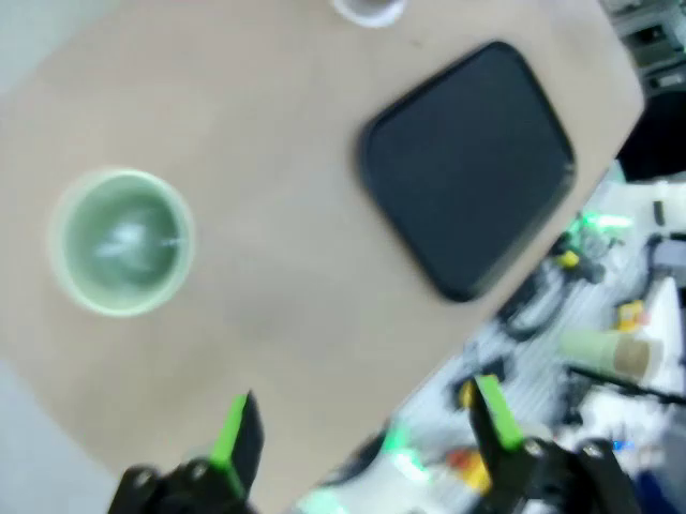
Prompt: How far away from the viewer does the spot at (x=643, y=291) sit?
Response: 0.909 meters

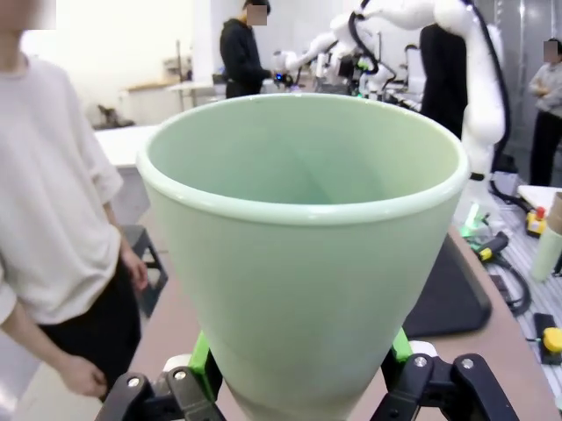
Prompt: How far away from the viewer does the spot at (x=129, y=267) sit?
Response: 0.774 meters

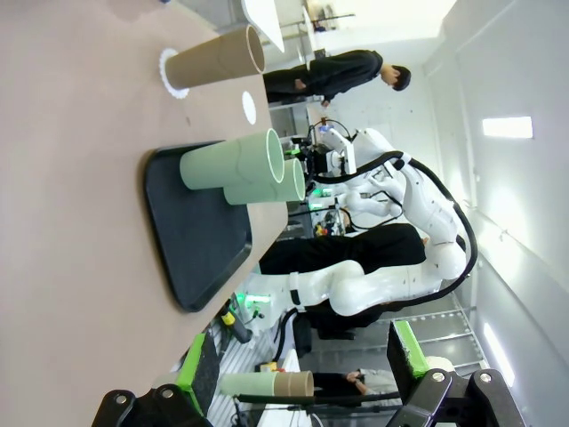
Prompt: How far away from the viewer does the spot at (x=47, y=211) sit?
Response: 0.265 meters

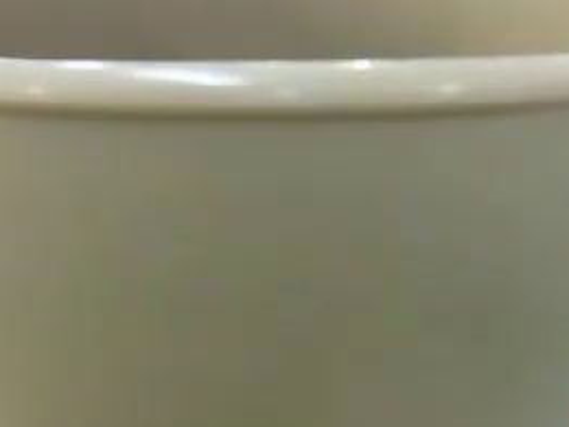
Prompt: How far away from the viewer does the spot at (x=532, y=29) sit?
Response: 0.095 meters

